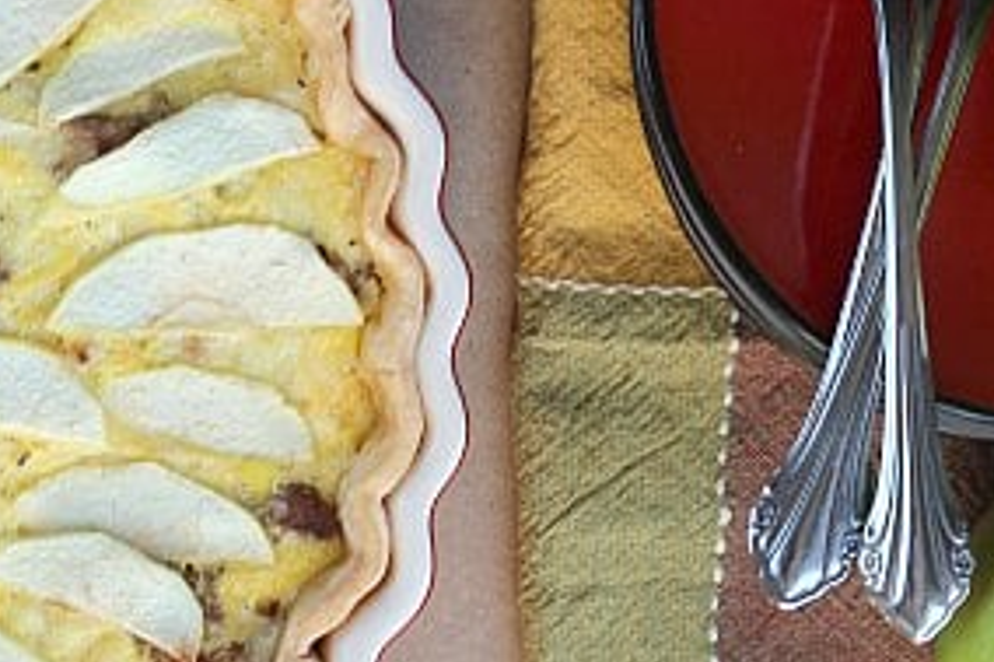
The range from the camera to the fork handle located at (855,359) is 76.4cm.
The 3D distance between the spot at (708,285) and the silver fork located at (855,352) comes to 4.7cm.
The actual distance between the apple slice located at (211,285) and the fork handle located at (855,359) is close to 11.1cm.
